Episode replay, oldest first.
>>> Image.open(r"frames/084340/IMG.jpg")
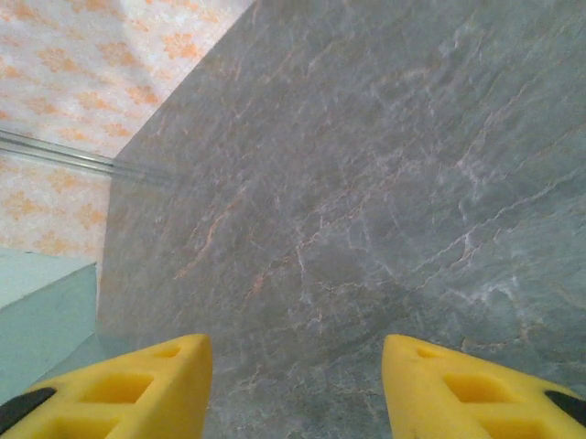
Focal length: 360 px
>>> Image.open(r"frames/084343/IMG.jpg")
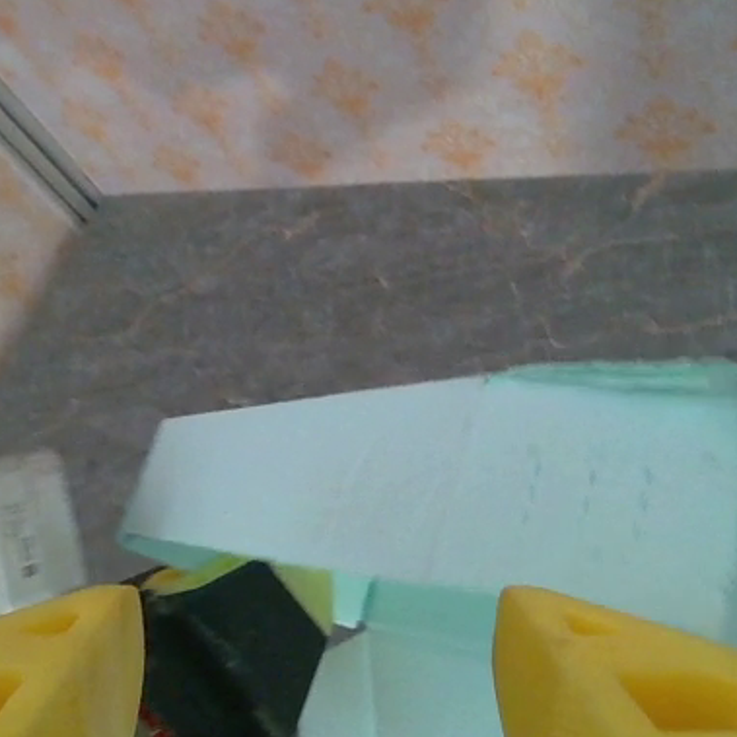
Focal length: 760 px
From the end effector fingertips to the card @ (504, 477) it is 2 inches.
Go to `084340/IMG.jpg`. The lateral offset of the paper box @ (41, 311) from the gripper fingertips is 4 inches left.
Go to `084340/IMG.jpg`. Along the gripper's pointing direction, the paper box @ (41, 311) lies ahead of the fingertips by 2 inches.
